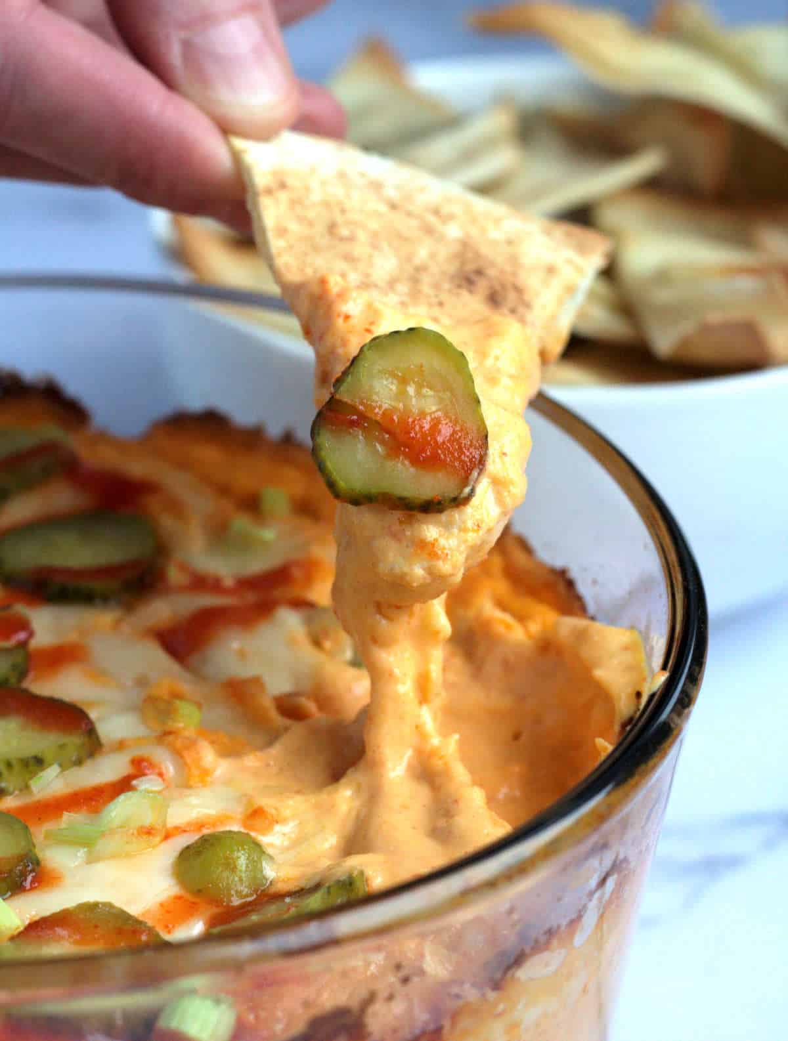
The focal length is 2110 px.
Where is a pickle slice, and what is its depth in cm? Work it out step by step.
Location: (402, 424)
Endpoints: (379, 504), (431, 329)
Apparent span = sqrt((431 - 379)^2 + (504 - 329)^2) = 183 px
Real span: about 2.2 cm
Distance = focal length * real span / apparent span = 2110 * 2.2 / 183 = 25.4 cm
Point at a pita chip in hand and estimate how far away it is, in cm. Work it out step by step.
Location: (414, 259)
Endpoints: (251, 197), (569, 321)
Apparent span = sqrt((569 - 251)^2 + (321 - 197)^2) = 341 px
Real span: about 5.0 cm
Distance = focal length * real span / apparent span = 2110 * 5.0 / 341 = 30.9 cm
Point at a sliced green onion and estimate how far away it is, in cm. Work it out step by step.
Location: (115, 827)
Endpoints: (47, 840), (165, 815)
Apparent span = sqrt((165 - 47)^2 + (840 - 815)^2) = 121 px
Real span: about 1.6 cm
Distance = focal length * real span / apparent span = 2110 * 1.6 / 121 = 27.9 cm
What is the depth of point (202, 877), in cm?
26.0
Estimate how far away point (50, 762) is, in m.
0.282
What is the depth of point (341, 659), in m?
0.321
